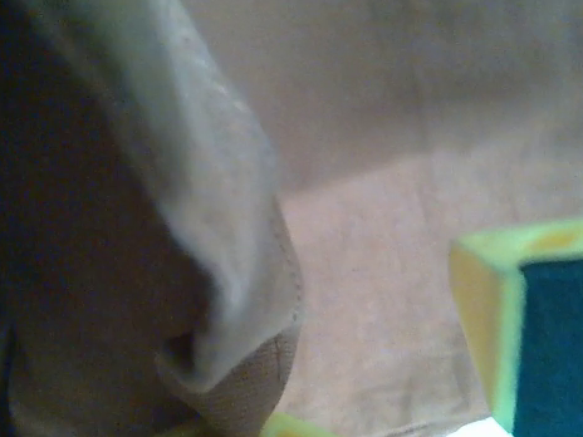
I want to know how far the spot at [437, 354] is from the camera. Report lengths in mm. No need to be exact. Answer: 181 mm
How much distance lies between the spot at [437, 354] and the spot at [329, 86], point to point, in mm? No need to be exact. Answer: 103 mm
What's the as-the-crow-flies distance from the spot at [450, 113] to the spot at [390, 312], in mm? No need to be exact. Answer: 68 mm
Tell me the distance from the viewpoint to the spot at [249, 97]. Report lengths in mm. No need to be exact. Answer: 137 mm
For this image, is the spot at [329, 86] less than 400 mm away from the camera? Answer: Yes
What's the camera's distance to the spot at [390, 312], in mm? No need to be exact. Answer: 170 mm
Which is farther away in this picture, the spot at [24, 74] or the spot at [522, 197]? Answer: The spot at [522, 197]
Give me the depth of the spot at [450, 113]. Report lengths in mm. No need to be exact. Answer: 170 mm
